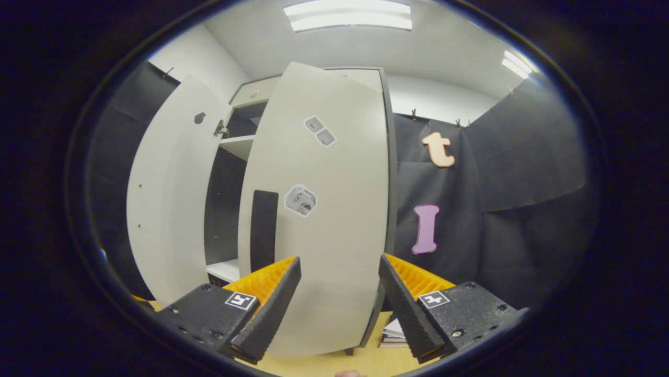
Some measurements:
Camera distance of the surface at <293, 182>? Give it in inches. Number only. 11.3
camera to the surface at <394, 88> distance pls
Give it in inches. Number only. 44.8
Identify the one closer to the camera: the surface at <408, 191> or the surface at <249, 185>. surface at <249, 185>
